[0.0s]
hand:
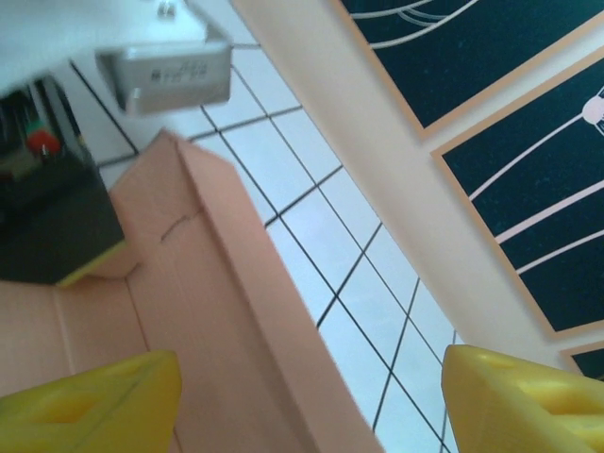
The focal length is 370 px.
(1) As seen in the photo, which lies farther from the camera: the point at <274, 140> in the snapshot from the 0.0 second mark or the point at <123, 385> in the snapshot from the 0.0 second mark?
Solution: The point at <274, 140> in the snapshot from the 0.0 second mark
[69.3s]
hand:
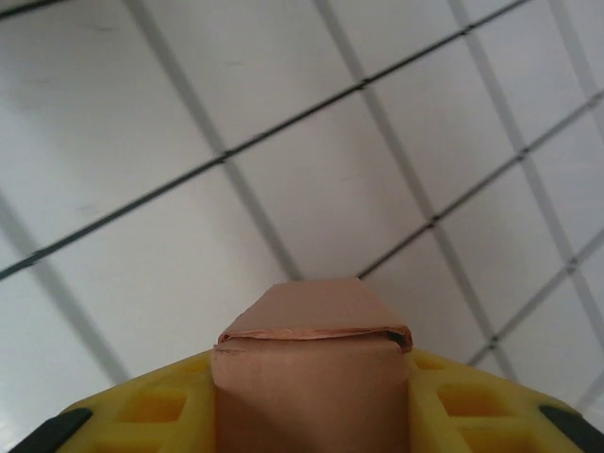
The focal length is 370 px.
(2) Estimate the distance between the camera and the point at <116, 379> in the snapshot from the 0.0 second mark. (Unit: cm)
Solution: 7.4 cm
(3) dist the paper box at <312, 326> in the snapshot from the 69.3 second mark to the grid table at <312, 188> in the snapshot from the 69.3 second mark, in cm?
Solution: 14.4 cm
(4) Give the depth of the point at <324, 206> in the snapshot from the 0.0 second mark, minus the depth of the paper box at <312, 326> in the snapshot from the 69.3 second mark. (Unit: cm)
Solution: 36.1 cm
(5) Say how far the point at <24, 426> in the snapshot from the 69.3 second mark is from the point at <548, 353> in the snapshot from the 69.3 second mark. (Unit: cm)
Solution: 33.5 cm
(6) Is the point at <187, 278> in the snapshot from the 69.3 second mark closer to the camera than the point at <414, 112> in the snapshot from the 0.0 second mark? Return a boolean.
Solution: True
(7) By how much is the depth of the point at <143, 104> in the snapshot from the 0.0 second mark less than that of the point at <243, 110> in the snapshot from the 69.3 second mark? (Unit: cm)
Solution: 7.4 cm
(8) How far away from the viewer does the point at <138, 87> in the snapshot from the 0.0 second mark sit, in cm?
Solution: 12.4 cm
